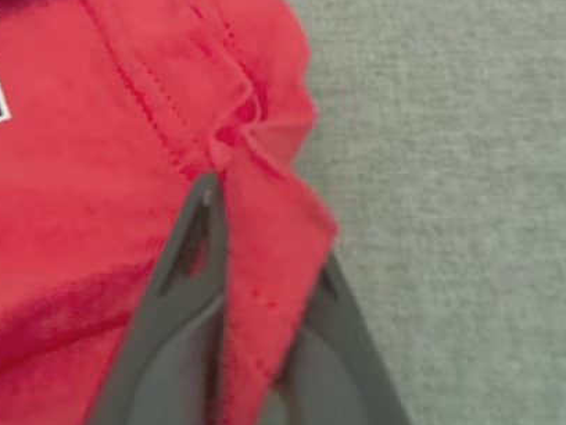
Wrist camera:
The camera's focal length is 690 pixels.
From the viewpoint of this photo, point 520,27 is 14 centimetres away.
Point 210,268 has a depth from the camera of 8 centimetres.
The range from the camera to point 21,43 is 13 centimetres.
